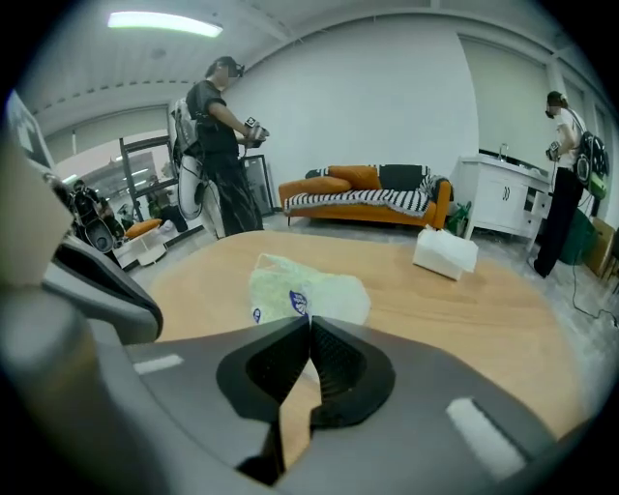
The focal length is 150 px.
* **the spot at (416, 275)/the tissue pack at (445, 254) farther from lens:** spot at (416, 275)
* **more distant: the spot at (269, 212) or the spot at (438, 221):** spot at (269, 212)
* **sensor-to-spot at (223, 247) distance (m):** 0.49
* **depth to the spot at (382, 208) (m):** 1.21
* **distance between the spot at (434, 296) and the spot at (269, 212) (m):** 2.79
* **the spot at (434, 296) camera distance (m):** 0.20
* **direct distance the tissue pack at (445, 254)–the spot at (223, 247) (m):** 0.62
